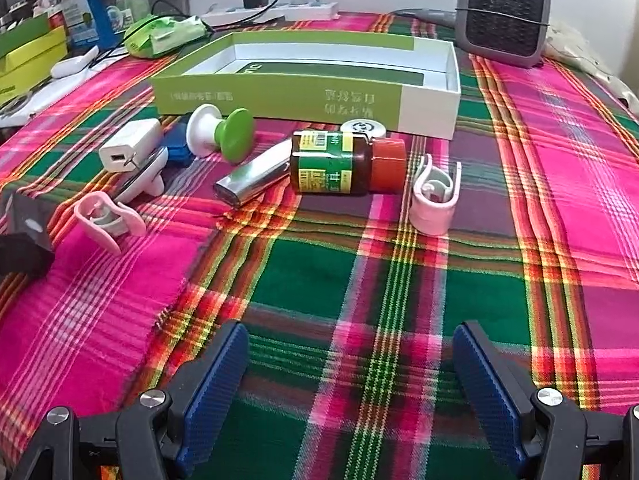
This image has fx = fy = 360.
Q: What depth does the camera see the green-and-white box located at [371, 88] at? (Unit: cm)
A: Roughly 20.9cm.
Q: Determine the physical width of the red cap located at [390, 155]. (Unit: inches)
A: Roughly 0.7in.
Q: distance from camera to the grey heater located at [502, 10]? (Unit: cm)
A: Roughly 33.0cm.
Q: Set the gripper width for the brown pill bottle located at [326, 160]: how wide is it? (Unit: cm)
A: Roughly 2.9cm.
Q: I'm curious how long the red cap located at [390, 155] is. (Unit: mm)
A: Roughly 26mm.
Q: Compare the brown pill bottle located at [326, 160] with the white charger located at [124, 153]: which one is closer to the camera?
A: The brown pill bottle.
